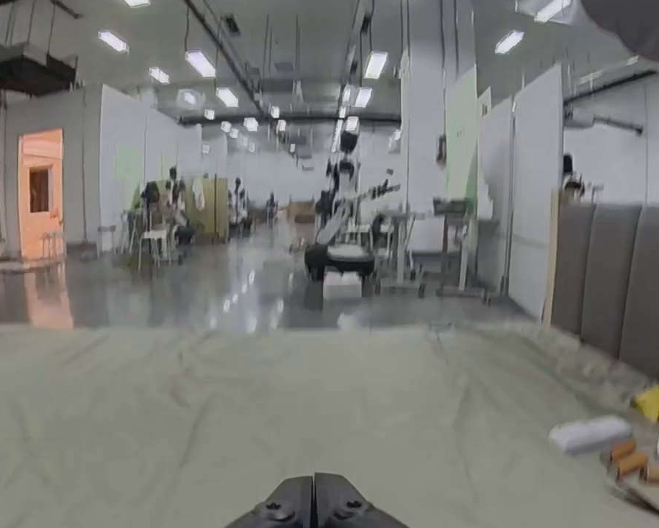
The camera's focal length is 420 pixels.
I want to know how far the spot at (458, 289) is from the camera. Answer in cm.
380

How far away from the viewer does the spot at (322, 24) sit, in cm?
680

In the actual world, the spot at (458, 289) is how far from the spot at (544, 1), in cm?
577

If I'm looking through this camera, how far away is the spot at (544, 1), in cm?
575

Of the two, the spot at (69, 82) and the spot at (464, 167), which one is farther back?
spot at (69, 82)

